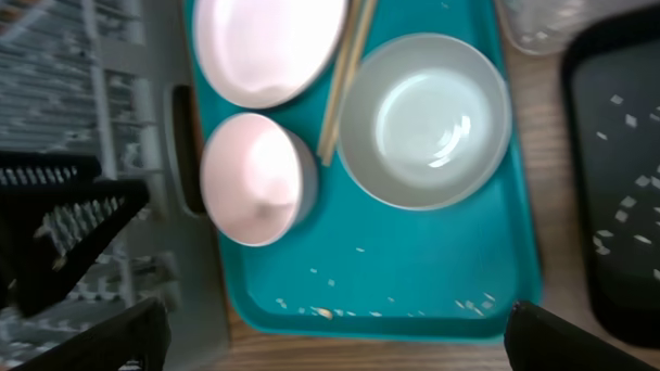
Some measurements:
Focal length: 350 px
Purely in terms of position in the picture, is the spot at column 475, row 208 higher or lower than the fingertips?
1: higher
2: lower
1: higher

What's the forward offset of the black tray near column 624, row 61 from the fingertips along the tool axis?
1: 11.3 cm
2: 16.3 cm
2: 16.3 cm

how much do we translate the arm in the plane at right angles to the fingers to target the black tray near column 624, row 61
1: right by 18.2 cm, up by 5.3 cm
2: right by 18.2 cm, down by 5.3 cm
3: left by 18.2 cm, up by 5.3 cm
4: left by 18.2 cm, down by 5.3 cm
1: right by 18.2 cm, up by 5.3 cm

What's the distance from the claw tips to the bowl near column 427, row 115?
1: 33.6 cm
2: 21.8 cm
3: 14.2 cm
2: 21.8 cm

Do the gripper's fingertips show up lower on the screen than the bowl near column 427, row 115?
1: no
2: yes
2: yes

